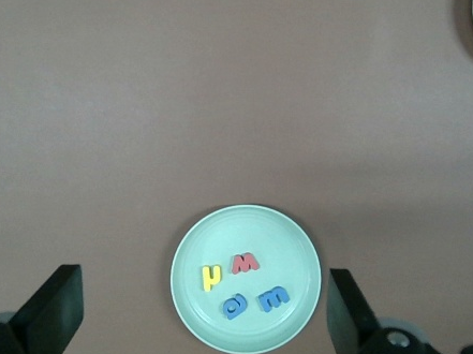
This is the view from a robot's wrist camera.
- side shift to align with the round pale mint-green plate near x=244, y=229: 2.6 centimetres right
- the round pale mint-green plate forward offset from the jaw tips along the gripper's axis: 39.8 centimetres
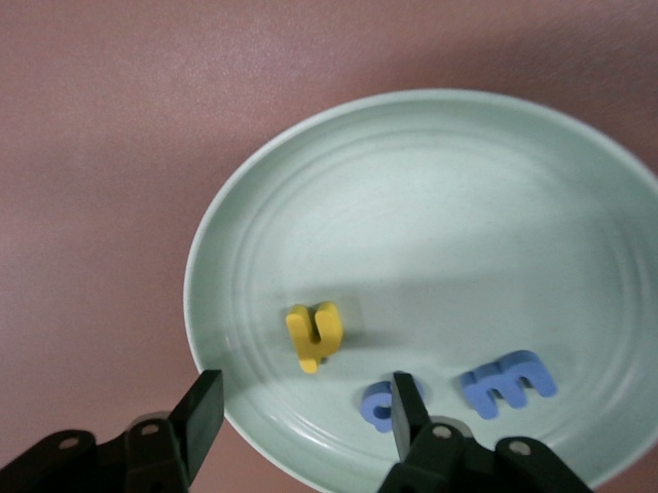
- side shift to align with the round pale mint-green plate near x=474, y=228: 6.8 centimetres right
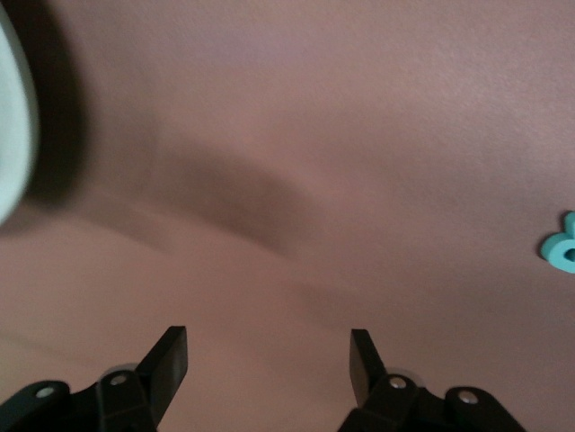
- side shift to align with the round pale mint-green plate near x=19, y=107: 11.6 centimetres left
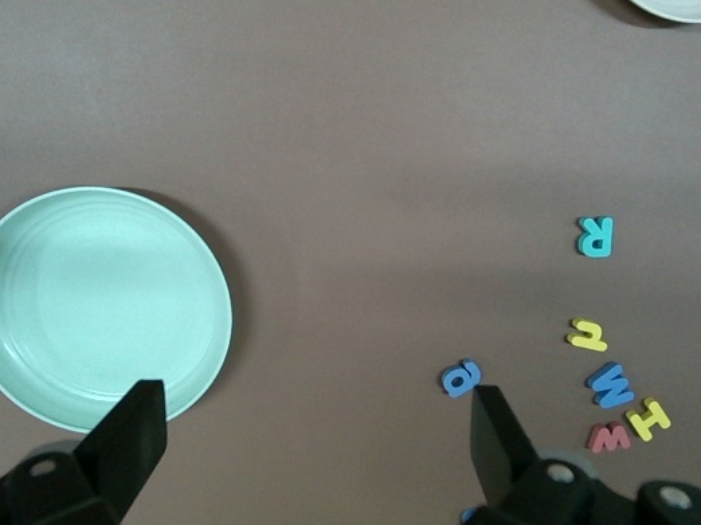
- side shift to align with the green plate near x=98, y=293: 19.2 centimetres left
